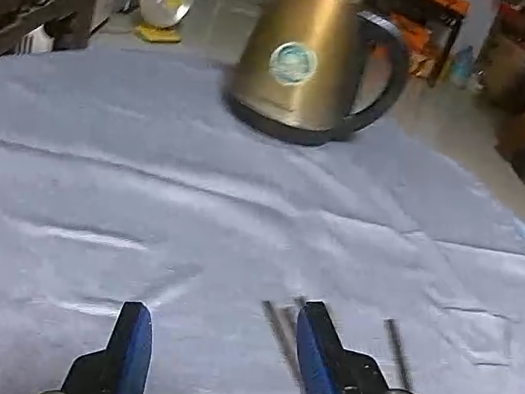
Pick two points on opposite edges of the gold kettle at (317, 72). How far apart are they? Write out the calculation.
True span ≈ 19.9 cm
Edges: (261, 13), (367, 125)
Apparent span = √((367 - 261)² + (125 - 13)²) = 154 px
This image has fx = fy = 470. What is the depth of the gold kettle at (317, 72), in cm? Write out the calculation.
Distance = focal length · true span / apparent span = 470 · 19.9 / 154 = 60.7 cm
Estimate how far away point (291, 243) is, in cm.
41.4
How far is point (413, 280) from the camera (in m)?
0.420
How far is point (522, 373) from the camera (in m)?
0.350
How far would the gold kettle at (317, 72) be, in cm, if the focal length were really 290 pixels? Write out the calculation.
Distance = focal length · true span / apparent span = 290 · 19.9 / 154 = 37.5 cm
